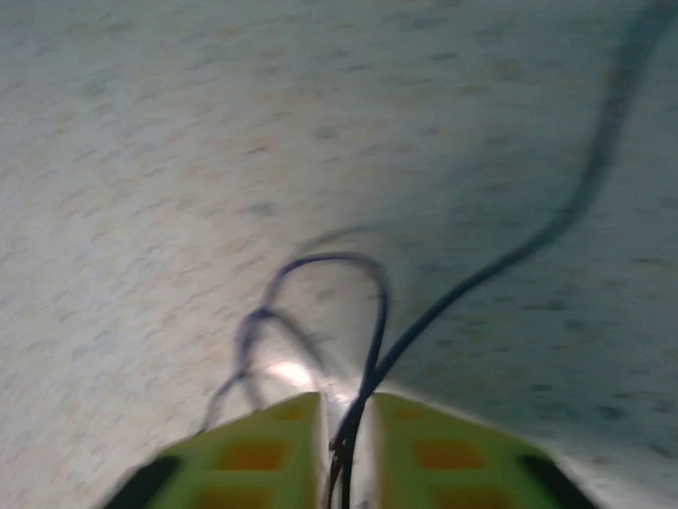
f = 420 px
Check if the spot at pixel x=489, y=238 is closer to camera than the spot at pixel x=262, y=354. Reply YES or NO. YES
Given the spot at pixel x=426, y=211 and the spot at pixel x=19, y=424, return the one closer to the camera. the spot at pixel x=426, y=211
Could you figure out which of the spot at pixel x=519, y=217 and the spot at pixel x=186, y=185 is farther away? the spot at pixel x=186, y=185
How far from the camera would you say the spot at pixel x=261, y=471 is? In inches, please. 2.4 inches
